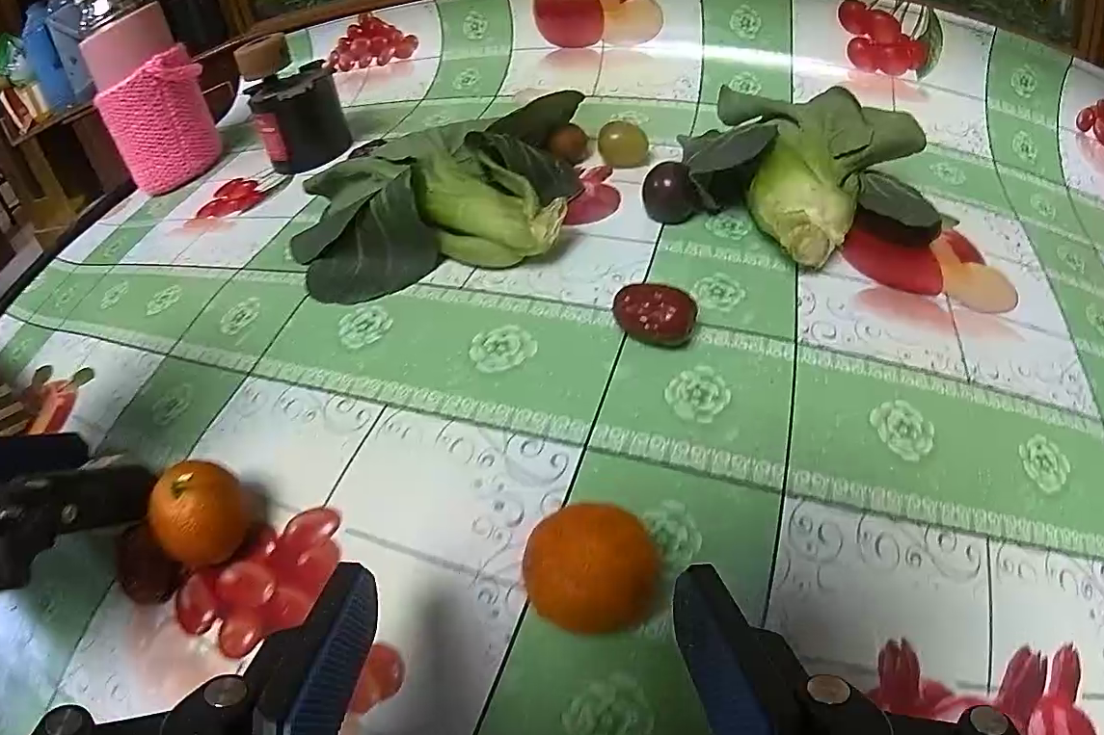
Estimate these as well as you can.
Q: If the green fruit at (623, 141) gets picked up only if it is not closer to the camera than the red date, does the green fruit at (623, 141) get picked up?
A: yes
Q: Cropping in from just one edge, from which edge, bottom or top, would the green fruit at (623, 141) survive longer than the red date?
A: bottom
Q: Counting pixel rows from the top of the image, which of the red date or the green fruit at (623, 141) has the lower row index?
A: the green fruit
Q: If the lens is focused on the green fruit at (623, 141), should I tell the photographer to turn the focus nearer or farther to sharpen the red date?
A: nearer
